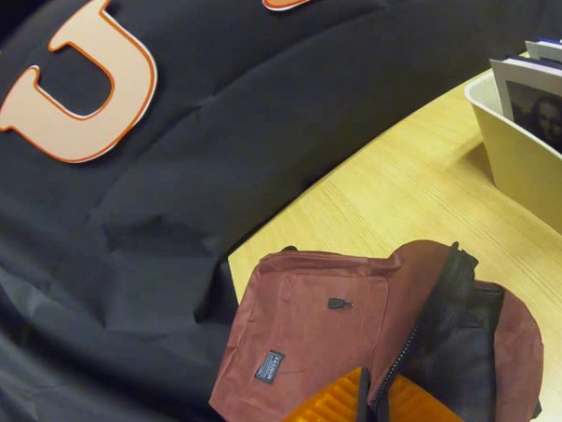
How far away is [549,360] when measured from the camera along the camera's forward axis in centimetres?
19.8

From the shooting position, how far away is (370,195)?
55.5 cm

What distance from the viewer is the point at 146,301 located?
1.911 feet

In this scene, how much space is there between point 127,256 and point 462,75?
0.916 meters

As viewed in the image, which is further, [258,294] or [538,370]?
[258,294]

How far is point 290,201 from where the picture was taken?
0.689 metres

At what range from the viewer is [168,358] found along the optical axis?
1.728ft

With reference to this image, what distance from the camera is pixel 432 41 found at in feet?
1.541

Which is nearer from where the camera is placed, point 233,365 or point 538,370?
point 538,370

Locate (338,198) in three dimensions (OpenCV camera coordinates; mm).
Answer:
(116, -29, 605)

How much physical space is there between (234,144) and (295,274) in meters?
0.283

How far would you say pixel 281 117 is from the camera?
1.703 ft

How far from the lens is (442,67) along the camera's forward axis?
535 millimetres

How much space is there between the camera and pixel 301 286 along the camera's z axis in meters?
0.398

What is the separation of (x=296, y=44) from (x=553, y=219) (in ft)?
1.619

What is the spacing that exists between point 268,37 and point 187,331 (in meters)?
0.626

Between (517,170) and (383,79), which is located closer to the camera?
(517,170)

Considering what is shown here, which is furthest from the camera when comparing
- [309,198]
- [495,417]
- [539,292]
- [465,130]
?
[309,198]

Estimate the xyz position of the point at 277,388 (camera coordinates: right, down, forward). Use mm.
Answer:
(-19, 250, 316)

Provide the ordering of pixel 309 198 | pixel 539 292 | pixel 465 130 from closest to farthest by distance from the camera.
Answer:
1. pixel 539 292
2. pixel 465 130
3. pixel 309 198

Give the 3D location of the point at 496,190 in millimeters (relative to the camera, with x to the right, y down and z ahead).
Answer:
(343, -52, 392)

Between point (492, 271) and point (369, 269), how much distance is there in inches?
6.97

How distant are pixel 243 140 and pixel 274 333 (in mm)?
367
